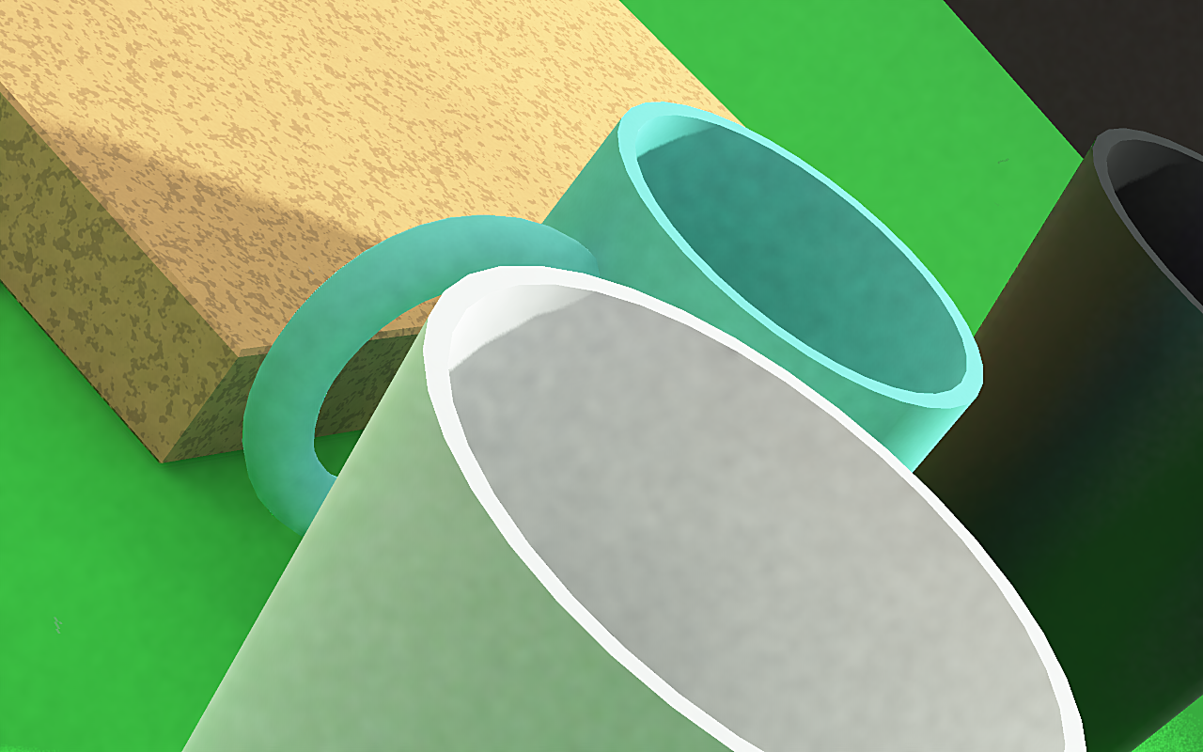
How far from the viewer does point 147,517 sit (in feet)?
1.686

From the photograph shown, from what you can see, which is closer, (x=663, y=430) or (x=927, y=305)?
(x=663, y=430)

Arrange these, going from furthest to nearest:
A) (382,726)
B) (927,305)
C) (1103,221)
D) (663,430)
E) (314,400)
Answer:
(1103,221) → (927,305) → (314,400) → (663,430) → (382,726)

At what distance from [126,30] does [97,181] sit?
2.13 inches

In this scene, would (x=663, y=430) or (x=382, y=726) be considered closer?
(x=382, y=726)

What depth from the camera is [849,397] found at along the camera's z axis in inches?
18.96

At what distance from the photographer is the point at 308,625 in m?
0.358

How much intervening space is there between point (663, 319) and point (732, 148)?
0.136 metres

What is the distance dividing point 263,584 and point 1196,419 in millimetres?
157

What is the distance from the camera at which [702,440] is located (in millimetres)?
405

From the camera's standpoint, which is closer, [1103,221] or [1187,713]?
[1103,221]

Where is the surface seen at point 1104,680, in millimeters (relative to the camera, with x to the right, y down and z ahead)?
(86, 52, 599)

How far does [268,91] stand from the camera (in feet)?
1.943

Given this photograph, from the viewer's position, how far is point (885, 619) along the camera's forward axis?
1.320ft

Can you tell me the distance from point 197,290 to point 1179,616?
0.586 feet

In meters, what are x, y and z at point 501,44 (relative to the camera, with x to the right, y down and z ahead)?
(-0.019, -0.063, 0.672)

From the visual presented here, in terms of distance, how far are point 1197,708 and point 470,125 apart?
0.189 m

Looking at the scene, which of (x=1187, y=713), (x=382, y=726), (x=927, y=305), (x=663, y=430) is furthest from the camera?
(x=1187, y=713)

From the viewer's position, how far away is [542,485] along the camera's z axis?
404 mm

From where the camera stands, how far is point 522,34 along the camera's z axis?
0.683 m

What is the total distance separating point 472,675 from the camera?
0.338 meters

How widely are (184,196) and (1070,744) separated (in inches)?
8.50

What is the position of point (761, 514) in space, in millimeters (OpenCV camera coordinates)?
(19, 16, 407)
